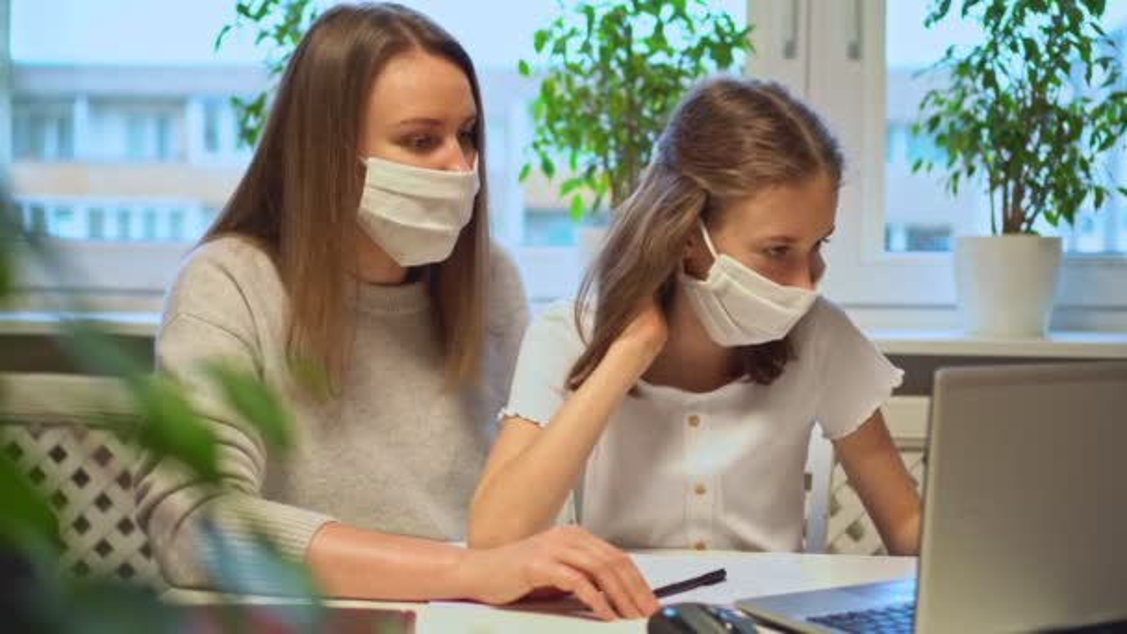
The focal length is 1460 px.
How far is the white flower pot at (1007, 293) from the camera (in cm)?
231.8
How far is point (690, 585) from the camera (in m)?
1.293
